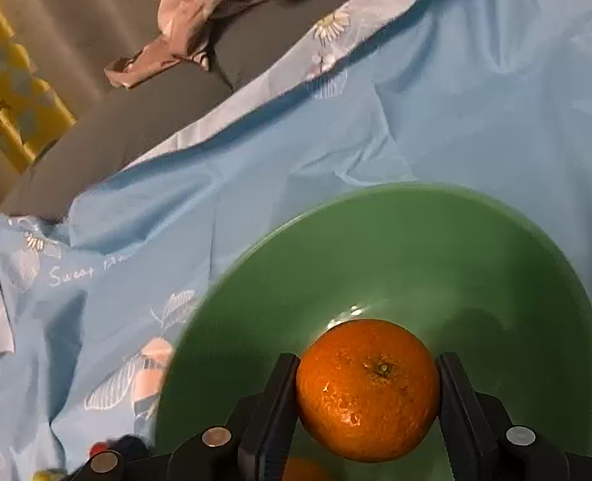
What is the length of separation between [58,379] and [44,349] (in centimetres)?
4.9

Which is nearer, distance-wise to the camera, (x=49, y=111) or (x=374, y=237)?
(x=374, y=237)

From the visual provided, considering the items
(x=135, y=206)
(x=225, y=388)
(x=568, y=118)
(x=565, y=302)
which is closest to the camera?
(x=565, y=302)

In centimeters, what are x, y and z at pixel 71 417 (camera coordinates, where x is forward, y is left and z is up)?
(31.5, 23.3, -16.7)

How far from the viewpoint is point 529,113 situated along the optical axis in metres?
0.310

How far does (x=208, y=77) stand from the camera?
510mm

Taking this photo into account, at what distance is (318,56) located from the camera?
445 mm

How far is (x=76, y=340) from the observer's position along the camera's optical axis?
45.0cm

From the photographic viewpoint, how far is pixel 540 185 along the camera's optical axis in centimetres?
24.9

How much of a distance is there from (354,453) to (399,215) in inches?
5.24

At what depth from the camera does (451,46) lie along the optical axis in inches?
14.99

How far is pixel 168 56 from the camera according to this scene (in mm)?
520

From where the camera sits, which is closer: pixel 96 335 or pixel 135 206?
pixel 96 335

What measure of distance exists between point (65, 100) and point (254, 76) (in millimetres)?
711

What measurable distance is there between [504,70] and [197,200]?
426 millimetres

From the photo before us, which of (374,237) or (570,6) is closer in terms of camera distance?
(374,237)

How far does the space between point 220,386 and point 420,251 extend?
0.133m

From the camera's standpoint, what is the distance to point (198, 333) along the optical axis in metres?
0.208

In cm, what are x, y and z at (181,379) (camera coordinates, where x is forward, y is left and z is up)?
(19.7, 6.4, -7.3)

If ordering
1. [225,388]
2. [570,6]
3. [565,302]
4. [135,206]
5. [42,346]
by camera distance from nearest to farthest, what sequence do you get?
[565,302] → [225,388] → [570,6] → [42,346] → [135,206]

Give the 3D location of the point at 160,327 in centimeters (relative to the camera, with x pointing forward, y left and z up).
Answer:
(36.6, 13.7, -8.3)

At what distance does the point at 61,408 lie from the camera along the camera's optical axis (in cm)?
35.0

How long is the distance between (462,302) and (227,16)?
19.93 inches
